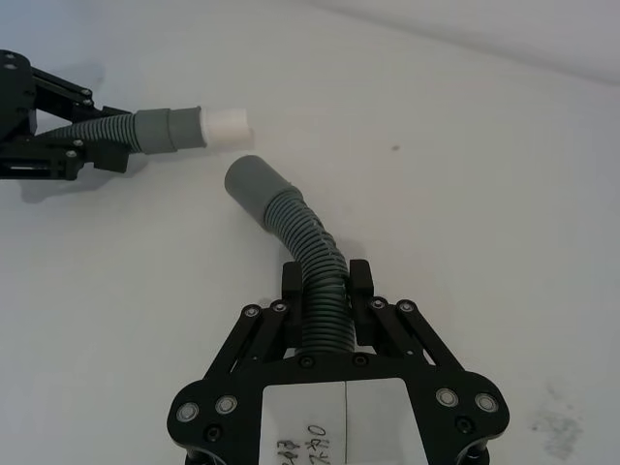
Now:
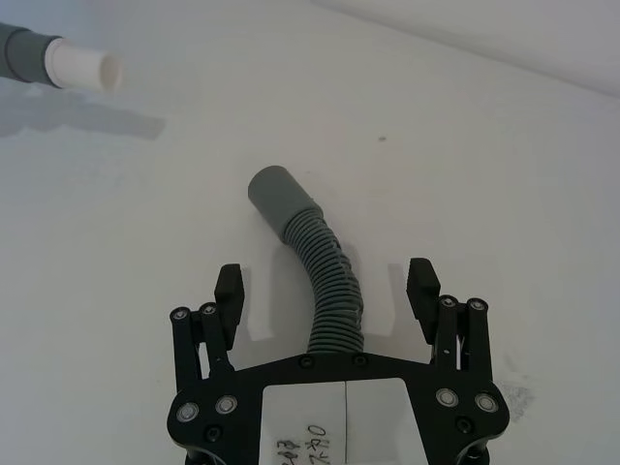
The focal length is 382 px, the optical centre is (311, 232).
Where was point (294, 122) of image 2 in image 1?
[303, 130]
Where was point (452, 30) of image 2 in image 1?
[469, 19]
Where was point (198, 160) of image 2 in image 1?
[202, 177]
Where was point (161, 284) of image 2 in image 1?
[168, 319]
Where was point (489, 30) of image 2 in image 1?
[509, 17]
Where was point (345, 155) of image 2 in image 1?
[360, 164]
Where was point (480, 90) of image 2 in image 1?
[502, 84]
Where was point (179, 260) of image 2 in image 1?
[187, 291]
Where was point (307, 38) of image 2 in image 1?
[312, 36]
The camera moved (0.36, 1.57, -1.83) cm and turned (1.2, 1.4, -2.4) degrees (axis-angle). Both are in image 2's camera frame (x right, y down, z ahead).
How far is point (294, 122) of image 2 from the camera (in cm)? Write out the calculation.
In image 1: (303, 130)
Lens distortion: small
With the camera's turn undone = (303, 130) rotated by (-1.2, -1.4, 2.4) degrees = (298, 138)
Disparity in y = 138 - 122 = 16 px
Pixels from centre = 138 - 232 = -94 px
Depth = (focal length · move down - pixels from centre · move ahead) / disparity = (382 · 1.57 - (-94) · (-1.83)) / 16 = (599.74 - 172.02) / 16 = 427.72 / 16 = 26.7 cm
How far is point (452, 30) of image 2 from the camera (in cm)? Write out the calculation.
In image 1: (469, 19)
Lens distortion: small
With the camera's turn undone = (469, 19) rotated by (-1.2, -1.4, 2.4) degrees = (465, 38)
Disparity in x = 465 - 452 = 13 px
Pixels from centre = 465 - 311 = 154 px
Depth = (focal length · move right - pixels from centre · move ahead) / disparity = (382 · 0.36 - 154 · (-1.83)) / 13 = (137.52 - (-281.82)) / 13 = 419.34 / 13 = 32.3 cm
